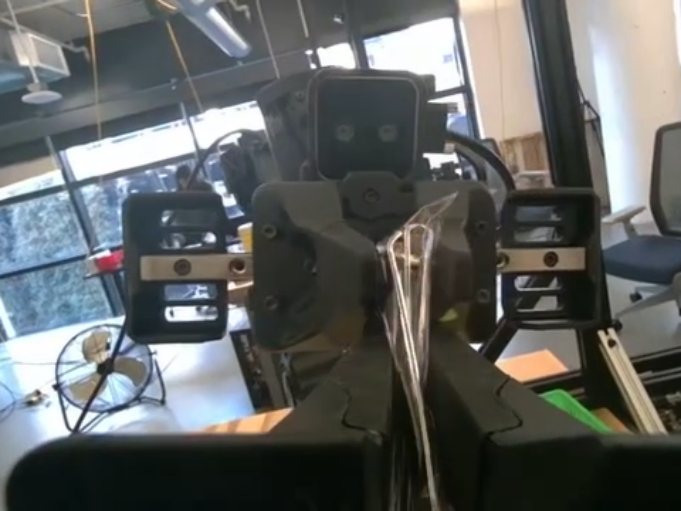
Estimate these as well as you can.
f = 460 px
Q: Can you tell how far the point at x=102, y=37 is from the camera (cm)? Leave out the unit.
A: 433.2
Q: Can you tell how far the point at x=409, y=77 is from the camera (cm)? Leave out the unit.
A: 19.3
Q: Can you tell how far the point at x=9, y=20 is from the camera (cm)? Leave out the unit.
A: 384.1
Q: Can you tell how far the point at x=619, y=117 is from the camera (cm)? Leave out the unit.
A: 399.1
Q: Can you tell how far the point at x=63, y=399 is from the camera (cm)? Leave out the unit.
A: 302.0
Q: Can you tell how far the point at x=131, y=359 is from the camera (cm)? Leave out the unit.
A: 314.0
